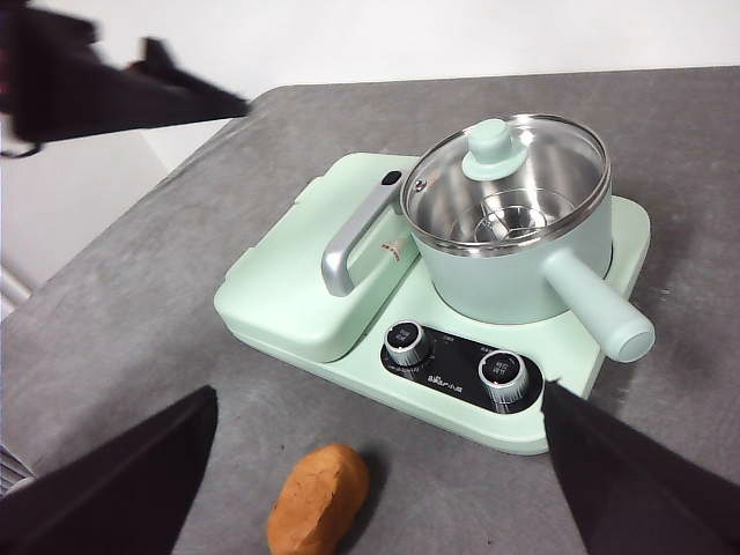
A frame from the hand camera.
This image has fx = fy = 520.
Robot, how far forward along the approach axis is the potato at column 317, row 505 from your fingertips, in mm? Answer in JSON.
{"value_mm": 186}
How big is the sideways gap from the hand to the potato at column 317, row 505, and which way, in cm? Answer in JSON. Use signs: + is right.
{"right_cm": -4.5}
